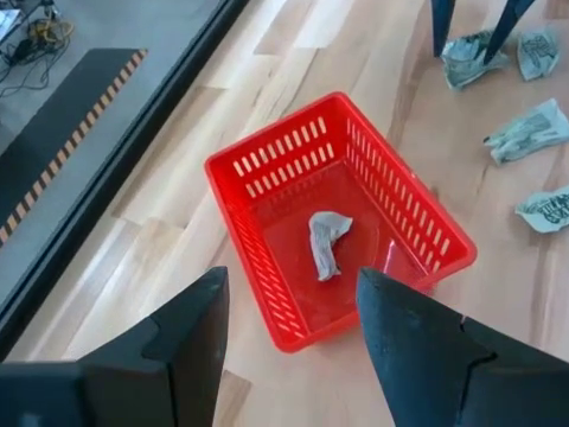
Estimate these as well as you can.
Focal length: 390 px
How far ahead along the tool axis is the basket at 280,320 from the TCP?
8.6 centimeters
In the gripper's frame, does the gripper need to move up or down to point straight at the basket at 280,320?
down
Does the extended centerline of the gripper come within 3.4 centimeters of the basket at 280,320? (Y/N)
N
